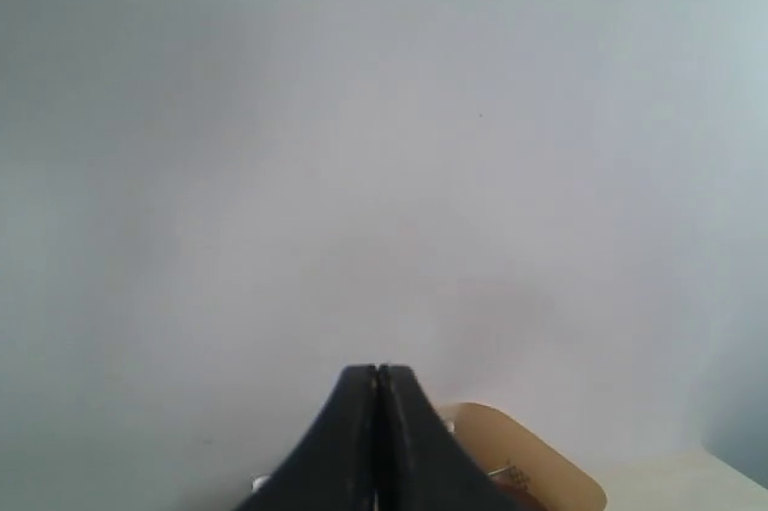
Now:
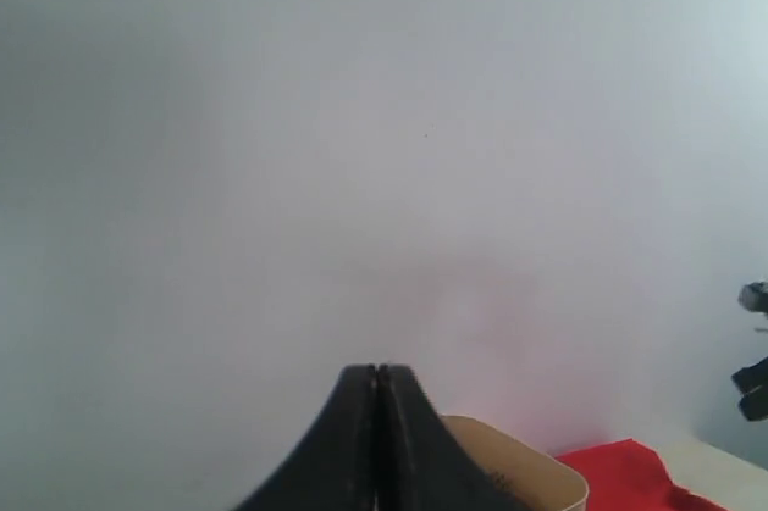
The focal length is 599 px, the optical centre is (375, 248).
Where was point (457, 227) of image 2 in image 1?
[500, 217]
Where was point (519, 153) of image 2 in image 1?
[576, 146]
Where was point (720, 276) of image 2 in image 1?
[764, 293]
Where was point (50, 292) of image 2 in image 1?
[85, 242]
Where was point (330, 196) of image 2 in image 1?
[374, 173]
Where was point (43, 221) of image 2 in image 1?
[83, 171]
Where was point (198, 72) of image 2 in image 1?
[253, 31]
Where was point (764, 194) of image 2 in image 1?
out of view
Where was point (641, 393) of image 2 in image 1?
[663, 402]
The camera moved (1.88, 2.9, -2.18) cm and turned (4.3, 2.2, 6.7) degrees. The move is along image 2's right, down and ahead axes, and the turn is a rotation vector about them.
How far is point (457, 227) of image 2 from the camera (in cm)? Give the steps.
Same point in image 1: (500, 217)
Lens distortion: small
With the camera's turn undone = (500, 217) rotated by (-4.3, -2.2, -6.7) degrees = (474, 249)
Shift in y = 249 − 227 = 22 px
Pixels from centre = 249 − 248 = 1 px
Depth = (focal length × move down − pixels from centre × move ahead) / shift = (599 × 2.9 − 1 × (-2.18)) / 22 = (1737.1 − (-2.18)) / 22 = 1739.28 / 22 = 79.1 cm
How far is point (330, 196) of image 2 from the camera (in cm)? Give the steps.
Same point in image 1: (374, 173)
Lens distortion: small
With the camera's turn undone = (374, 173) rotated by (-4.3, -2.2, -6.7) degrees = (345, 220)
Shift in y = 220 − 196 = 24 px
Pixels from centre = 220 − 248 = -28 px
Depth = (focal length × move down − pixels from centre × move ahead) / shift = (599 × 2.9 − (-28) × (-2.18)) / 24 = (1737.1 − 61.04) / 24 = 1676.06 / 24 = 69.8 cm
